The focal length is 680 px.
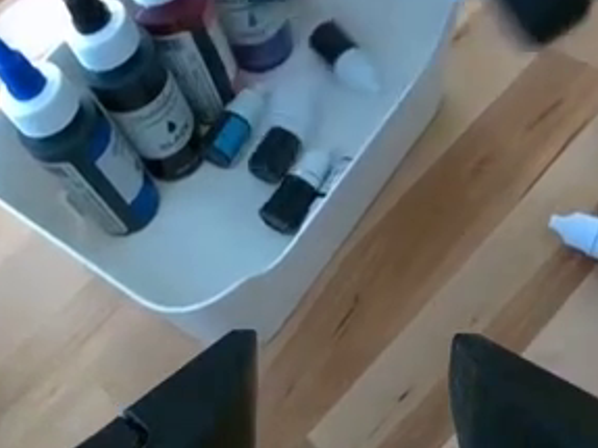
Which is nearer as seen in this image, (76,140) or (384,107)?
(76,140)

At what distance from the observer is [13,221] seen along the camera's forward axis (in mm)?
364

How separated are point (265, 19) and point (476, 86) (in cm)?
11.4

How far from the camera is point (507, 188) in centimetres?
32.5

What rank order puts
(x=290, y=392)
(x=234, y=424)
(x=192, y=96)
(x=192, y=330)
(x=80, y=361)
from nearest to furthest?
(x=234, y=424) → (x=192, y=330) → (x=290, y=392) → (x=80, y=361) → (x=192, y=96)

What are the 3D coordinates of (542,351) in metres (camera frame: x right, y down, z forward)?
(0.105, 0.055, 0.287)

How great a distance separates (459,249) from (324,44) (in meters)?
0.133

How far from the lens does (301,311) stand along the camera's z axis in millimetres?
313

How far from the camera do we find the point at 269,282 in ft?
0.864

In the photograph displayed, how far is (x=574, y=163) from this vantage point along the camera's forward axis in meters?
0.325

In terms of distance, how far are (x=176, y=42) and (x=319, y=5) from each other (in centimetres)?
9.2

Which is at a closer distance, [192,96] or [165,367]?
[165,367]

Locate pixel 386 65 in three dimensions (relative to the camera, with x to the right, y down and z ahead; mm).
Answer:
(47, -84, 362)

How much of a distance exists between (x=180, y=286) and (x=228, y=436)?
254 mm

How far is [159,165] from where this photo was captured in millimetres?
342

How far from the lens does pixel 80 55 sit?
0.926 feet

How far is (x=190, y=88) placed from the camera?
1.111ft

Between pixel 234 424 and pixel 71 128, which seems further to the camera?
pixel 71 128

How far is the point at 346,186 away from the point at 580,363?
0.407 ft

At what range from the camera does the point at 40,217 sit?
1.067ft

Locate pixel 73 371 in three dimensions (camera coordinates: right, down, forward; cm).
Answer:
(-10.7, 7.0, 31.8)

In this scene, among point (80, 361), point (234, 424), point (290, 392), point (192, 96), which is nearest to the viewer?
point (234, 424)

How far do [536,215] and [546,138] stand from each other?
0.044m
